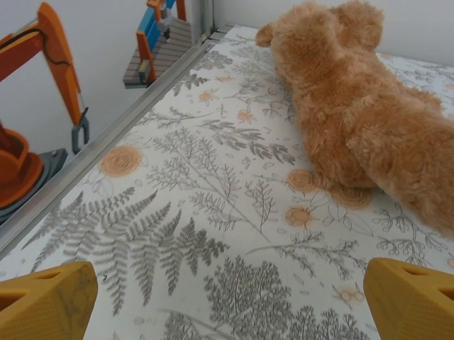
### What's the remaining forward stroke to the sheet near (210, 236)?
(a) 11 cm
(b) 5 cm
(a)

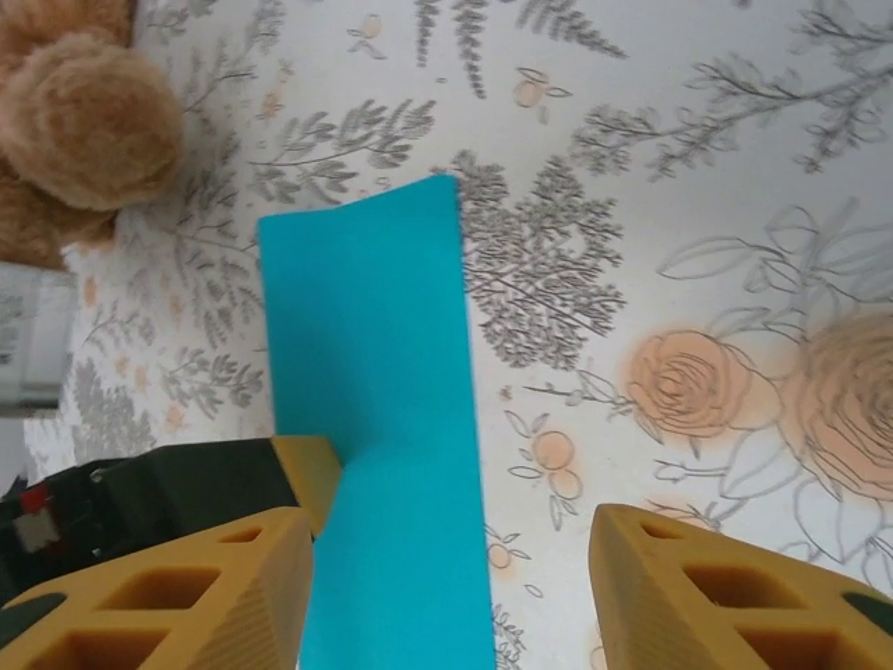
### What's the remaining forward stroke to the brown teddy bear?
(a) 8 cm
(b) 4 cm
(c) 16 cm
(c)

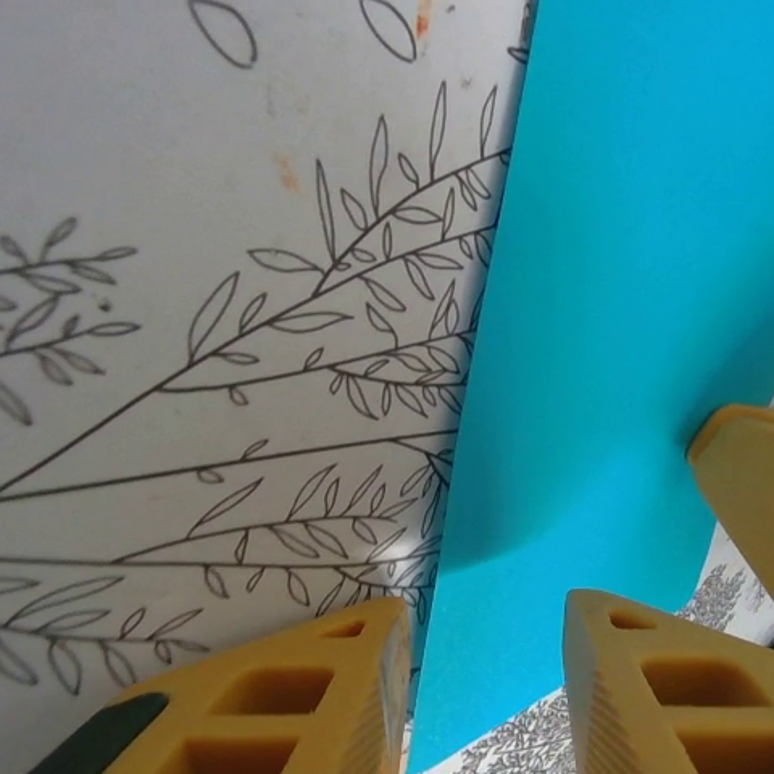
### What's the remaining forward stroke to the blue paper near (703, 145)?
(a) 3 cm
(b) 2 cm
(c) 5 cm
(a)

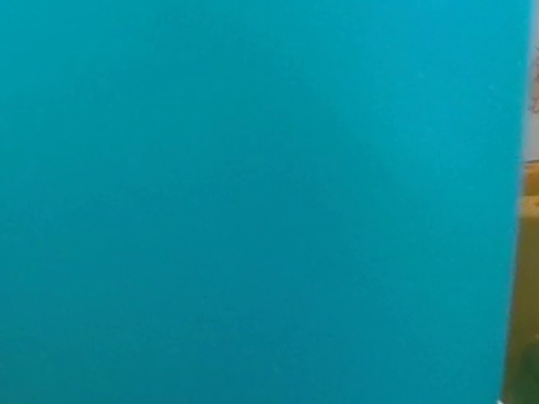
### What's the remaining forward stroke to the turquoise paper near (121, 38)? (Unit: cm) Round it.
2 cm.

